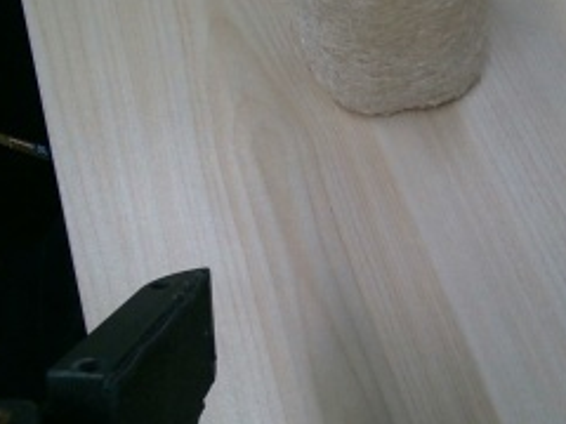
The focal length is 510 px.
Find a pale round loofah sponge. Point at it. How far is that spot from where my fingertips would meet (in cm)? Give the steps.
Where the fingertips would meet: pixel (395, 288), depth ≈ 11.2 cm
Pale round loofah sponge: pixel (392, 29), depth ≈ 13.7 cm
Forward = object depth − fingertip depth = 13.7 − 11.2 = 2.5 cm
Right of the fingertips ≈ 0.1 cm
Down from the fingertips ≈ -6.8 cm
Total distance = √(forward² + right² + down²) = √(2.5² + 0.1² + (-6.8)²) = 7.2 cm
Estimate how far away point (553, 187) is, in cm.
16.0
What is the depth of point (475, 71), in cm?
16.7
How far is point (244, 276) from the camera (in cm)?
15.9
